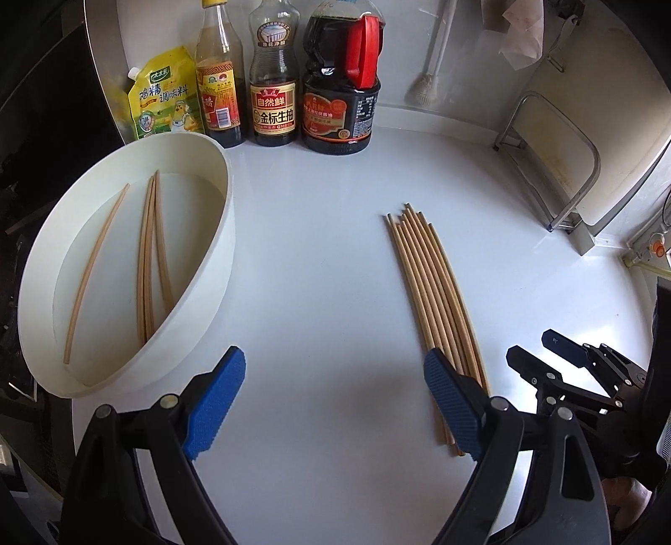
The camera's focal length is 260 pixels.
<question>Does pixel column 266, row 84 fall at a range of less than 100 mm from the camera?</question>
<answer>no</answer>
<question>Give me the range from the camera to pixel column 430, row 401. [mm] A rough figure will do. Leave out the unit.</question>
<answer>188</answer>
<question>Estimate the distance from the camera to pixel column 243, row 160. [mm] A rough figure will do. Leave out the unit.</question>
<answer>309</answer>
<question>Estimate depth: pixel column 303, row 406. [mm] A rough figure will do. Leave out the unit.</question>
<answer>181</answer>
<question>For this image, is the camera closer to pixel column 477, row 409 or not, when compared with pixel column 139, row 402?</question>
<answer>yes</answer>
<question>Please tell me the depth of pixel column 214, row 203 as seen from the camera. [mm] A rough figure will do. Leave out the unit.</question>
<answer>235</answer>
